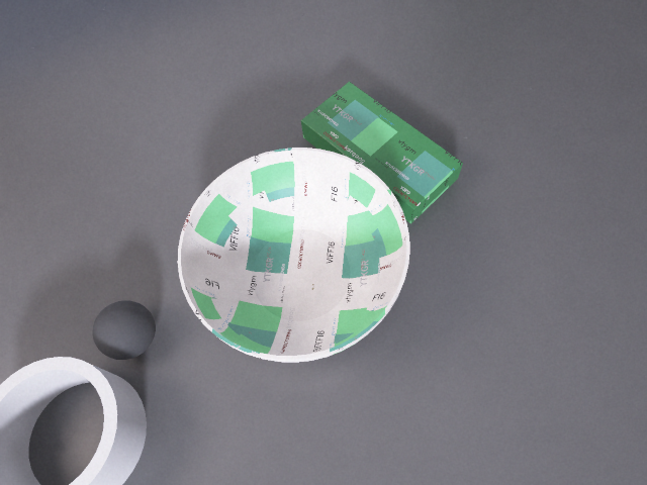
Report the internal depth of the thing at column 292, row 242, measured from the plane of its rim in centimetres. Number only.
6

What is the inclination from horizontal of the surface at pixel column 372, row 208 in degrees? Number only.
59

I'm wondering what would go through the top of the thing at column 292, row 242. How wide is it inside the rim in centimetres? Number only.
16

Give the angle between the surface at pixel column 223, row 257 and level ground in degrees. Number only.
41

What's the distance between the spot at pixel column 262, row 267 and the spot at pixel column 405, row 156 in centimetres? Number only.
15

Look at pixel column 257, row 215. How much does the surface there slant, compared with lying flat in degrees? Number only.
39

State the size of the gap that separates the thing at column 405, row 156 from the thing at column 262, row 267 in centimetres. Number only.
2

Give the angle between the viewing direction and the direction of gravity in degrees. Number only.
26

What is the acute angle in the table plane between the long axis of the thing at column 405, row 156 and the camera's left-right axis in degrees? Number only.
45

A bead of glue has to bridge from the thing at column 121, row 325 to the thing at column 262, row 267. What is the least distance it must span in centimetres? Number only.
4

